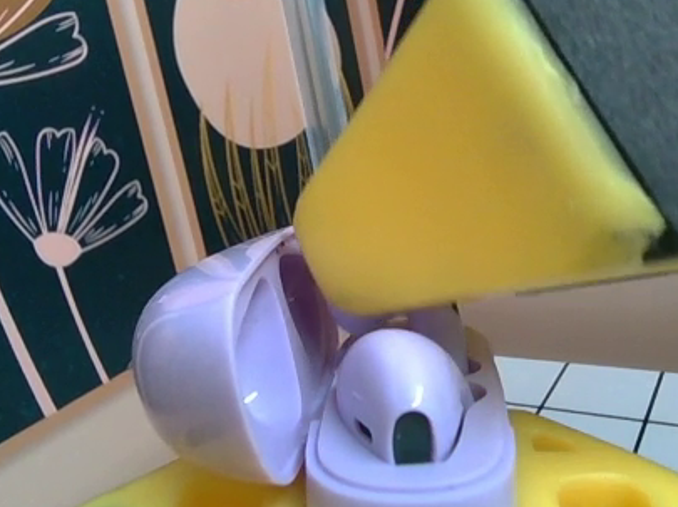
Would turning the camera left swing it away from or toward the lid @ [236, 340]? Toward
Numbering them 1 and 2 from the left in this photo, which gets number 1, the small pink plastic earbud @ [404, 399] or the lid @ [236, 340]? The lid
If a list named the small pink plastic earbud @ [404, 399] as the compact one and the lid @ [236, 340] as the bulky one, would the list contain an error? No
